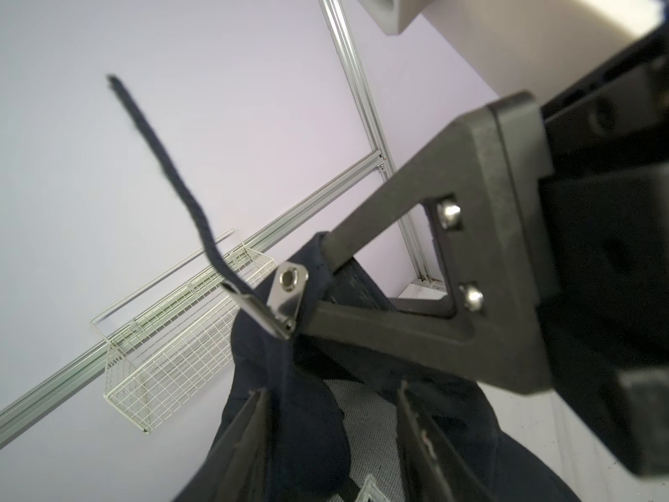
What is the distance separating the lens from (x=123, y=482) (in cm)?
51.1

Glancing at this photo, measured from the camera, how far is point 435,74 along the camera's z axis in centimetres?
56.8

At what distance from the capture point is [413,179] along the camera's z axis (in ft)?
0.236

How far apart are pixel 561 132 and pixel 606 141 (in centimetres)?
1.1

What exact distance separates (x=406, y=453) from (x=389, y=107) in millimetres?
726

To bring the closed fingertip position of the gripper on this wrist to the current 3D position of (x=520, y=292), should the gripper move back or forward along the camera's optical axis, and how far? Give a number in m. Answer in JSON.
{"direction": "back", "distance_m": 0.031}

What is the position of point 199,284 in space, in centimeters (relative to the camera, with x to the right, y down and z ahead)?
(-25.3, 5.9, 53.0)

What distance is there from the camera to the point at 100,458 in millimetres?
487

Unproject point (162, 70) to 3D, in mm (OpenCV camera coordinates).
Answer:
(-290, -284, 470)

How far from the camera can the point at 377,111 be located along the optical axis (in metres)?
0.720

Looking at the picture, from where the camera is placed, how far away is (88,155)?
0.429 m

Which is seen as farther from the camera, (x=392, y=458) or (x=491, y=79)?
(x=392, y=458)

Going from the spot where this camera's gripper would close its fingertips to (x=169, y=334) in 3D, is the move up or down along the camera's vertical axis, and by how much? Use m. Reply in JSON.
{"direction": "down", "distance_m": 0.094}

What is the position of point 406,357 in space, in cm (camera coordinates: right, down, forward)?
(2.1, 2.9, 8.3)

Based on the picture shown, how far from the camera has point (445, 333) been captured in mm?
79

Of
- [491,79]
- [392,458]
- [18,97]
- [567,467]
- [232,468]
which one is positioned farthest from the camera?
[567,467]

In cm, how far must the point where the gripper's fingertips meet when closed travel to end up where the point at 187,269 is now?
51.0

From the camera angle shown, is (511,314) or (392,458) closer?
(511,314)

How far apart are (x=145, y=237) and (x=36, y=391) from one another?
0.257 metres

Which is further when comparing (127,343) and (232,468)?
(127,343)

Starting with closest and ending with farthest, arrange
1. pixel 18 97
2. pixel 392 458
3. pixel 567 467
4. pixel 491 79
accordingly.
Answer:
pixel 491 79, pixel 392 458, pixel 18 97, pixel 567 467

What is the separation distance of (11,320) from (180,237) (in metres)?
0.240

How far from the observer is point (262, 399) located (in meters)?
0.085

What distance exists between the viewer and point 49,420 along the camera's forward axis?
44.1 cm

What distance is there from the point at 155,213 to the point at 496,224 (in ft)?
1.804

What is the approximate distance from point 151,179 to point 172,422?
430 mm

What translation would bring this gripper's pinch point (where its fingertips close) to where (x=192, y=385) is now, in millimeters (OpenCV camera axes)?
(-278, 198, 459)
